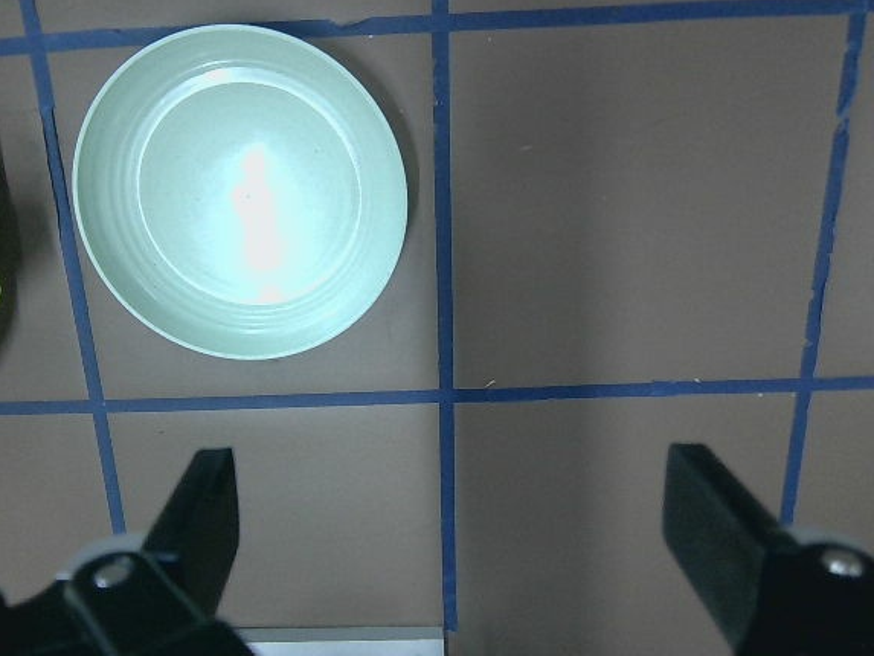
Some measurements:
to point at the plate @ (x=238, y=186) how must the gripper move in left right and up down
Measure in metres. left 0.115, up 0.042
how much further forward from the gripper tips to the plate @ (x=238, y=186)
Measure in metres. 0.288
